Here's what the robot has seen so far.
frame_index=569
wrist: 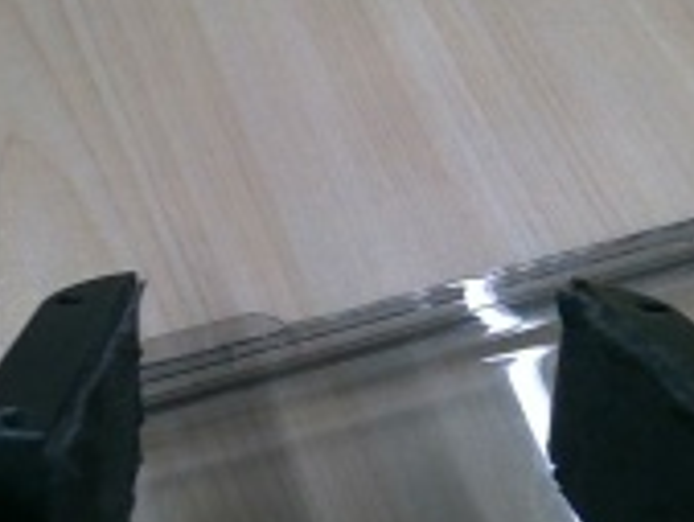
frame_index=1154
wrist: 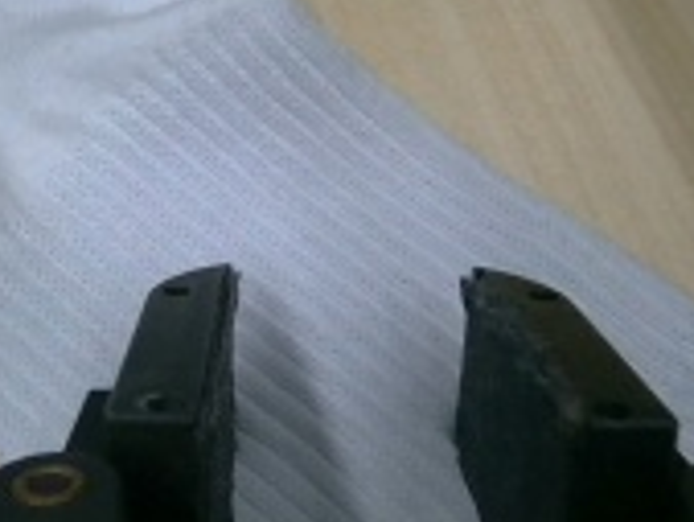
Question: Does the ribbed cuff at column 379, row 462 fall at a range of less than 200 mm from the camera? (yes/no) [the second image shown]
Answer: Yes

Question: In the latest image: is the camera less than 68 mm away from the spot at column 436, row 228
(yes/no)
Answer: No

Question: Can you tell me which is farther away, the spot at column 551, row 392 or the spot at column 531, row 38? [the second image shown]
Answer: spot at column 531, row 38

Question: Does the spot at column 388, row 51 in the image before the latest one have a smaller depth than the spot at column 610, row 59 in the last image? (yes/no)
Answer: No

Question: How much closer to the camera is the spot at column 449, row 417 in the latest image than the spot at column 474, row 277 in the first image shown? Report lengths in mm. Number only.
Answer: 39

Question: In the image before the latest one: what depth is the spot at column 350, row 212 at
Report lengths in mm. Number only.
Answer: 148

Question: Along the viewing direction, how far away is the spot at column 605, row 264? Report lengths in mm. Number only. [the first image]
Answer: 146

